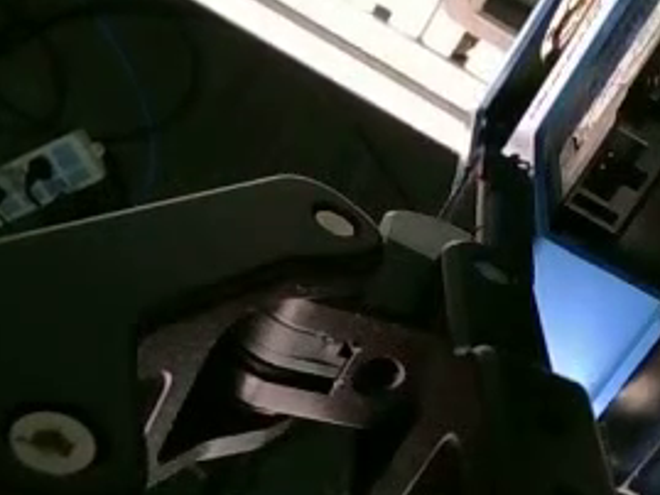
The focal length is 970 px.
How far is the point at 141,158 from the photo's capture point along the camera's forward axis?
1423mm

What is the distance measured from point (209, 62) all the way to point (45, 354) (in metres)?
1.300

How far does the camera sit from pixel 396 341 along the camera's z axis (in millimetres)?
108

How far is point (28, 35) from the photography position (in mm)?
1381

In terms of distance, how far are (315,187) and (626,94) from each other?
4.6cm

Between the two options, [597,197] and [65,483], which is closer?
[65,483]

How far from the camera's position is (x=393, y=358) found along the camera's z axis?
0.360ft

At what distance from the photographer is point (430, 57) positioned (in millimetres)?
452

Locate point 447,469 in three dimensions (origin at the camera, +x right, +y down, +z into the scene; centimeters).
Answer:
(1.1, 2.1, 9.1)

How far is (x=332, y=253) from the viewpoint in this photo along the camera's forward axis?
107mm

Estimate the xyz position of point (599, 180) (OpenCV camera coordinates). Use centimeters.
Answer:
(3.7, -0.9, 13.0)

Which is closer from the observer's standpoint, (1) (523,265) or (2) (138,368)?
(2) (138,368)

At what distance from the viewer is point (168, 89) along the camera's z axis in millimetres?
1373

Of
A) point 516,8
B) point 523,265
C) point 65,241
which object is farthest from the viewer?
point 516,8

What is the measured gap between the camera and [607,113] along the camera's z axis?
0.132 m

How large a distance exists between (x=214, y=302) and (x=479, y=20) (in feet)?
1.183

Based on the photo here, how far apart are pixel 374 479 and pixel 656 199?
5.4 centimetres

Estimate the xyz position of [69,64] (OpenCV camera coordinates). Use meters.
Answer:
(-0.340, -0.241, 1.385)

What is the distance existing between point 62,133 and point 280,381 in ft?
4.525

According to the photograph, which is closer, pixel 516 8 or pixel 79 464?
pixel 79 464

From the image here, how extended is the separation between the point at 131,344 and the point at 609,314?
0.225 ft

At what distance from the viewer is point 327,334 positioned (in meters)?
0.107

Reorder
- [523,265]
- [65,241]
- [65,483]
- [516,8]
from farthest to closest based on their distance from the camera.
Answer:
[516,8] > [523,265] > [65,241] > [65,483]
